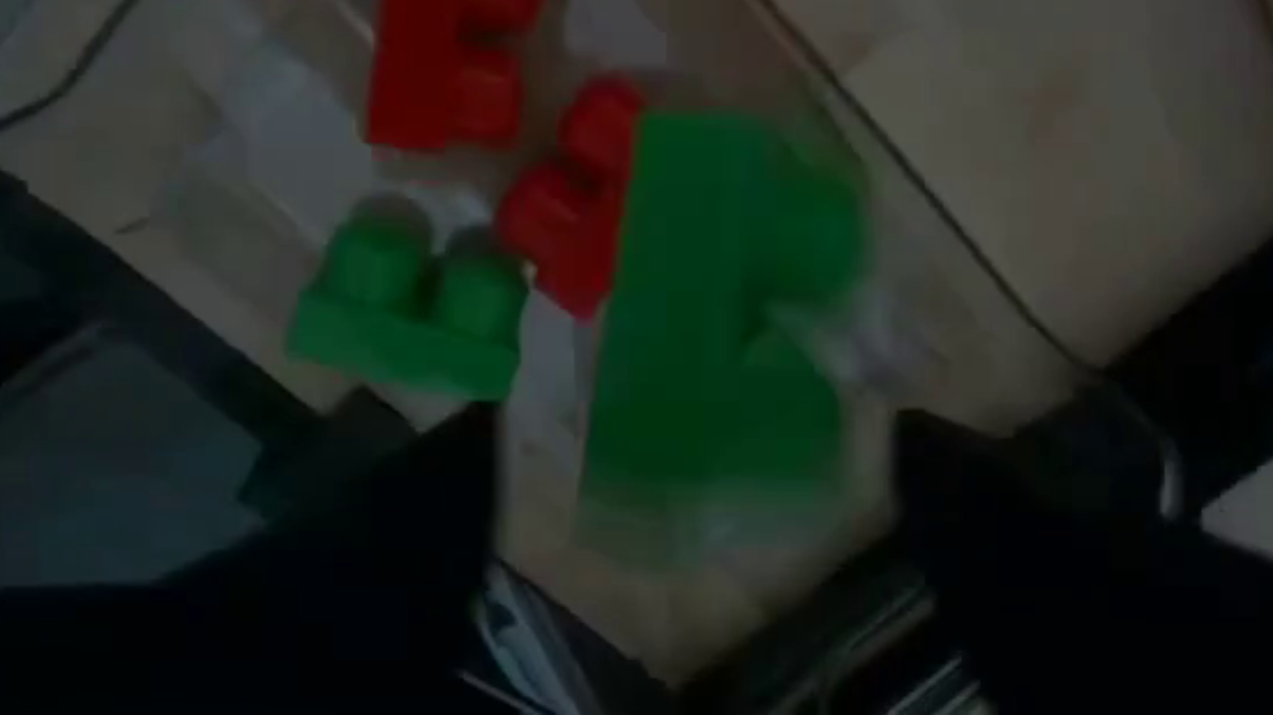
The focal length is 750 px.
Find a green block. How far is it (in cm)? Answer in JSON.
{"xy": [407, 319], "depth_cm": 20.0}
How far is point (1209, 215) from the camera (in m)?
0.271
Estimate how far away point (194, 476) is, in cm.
25.2
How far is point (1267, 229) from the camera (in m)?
0.278
